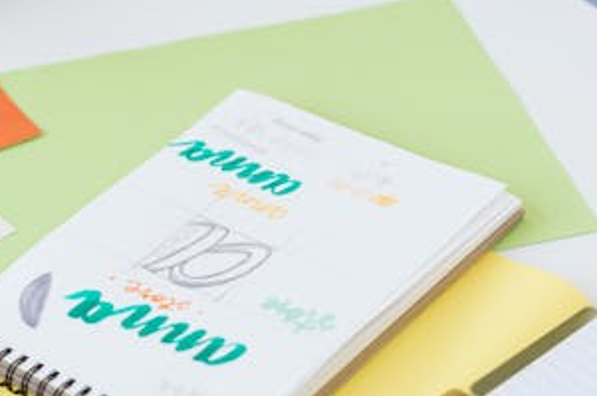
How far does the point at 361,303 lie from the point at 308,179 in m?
0.10

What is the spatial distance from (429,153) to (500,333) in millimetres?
137

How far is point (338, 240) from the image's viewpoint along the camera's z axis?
2.47 feet

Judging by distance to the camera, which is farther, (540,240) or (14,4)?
(14,4)

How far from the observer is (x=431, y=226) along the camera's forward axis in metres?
0.76

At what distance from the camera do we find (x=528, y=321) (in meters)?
0.73

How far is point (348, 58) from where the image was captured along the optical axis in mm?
899

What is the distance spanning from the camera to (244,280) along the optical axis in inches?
28.9

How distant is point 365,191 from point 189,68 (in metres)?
0.16

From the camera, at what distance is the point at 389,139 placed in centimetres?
83

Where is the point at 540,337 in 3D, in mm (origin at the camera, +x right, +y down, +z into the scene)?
(109, 63, 720)

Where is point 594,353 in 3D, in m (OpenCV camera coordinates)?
(0.13, 0.07, 0.70)

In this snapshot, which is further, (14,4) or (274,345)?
(14,4)

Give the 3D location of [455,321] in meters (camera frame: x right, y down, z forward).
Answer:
(0.07, 0.06, 0.73)

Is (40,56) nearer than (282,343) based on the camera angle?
No

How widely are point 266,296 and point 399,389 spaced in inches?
3.0

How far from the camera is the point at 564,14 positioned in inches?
36.9

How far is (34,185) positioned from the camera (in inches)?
31.8

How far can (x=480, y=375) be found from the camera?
0.70 metres

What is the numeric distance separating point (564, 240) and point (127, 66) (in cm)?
27

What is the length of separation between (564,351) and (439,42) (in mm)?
271
